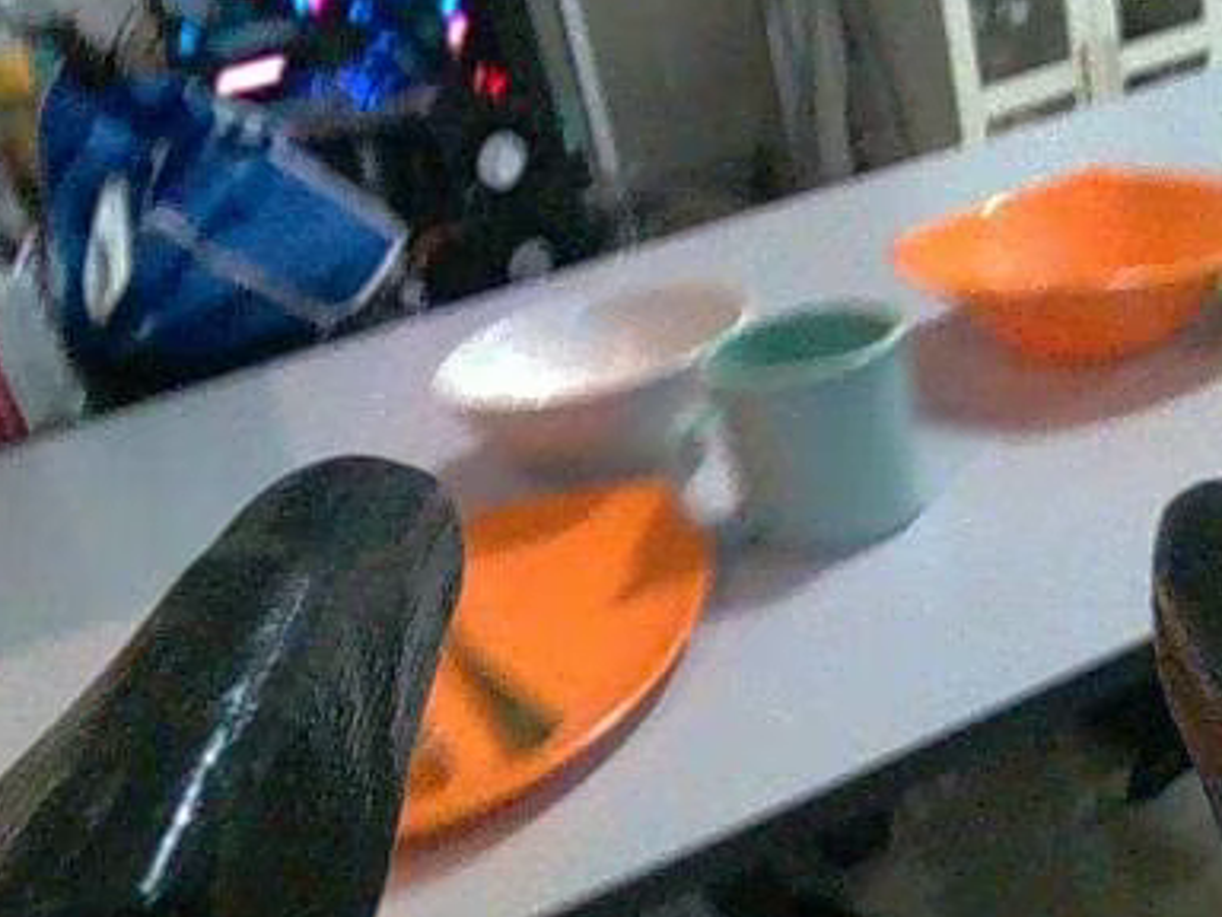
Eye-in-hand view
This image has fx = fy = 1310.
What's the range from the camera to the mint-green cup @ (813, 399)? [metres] ~0.48 m.
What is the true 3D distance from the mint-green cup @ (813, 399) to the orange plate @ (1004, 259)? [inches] ~11 in.
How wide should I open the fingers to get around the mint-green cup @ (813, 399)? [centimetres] ~7 cm.
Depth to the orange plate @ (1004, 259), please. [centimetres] ~72 cm.
